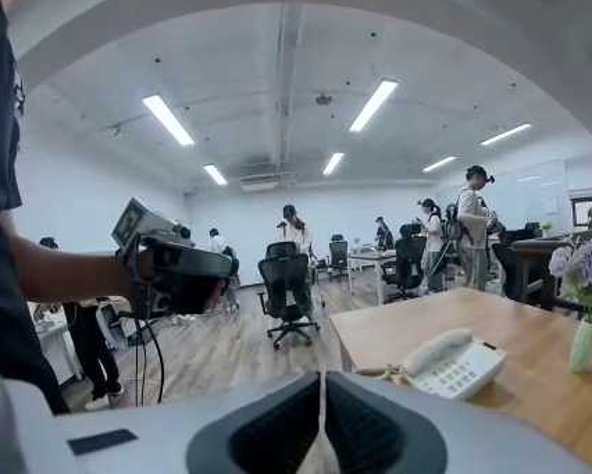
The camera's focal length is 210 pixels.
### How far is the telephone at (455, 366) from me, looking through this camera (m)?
0.32 metres.

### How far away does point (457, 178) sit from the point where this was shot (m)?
4.62 metres.

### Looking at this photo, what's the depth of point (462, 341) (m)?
0.37 metres.

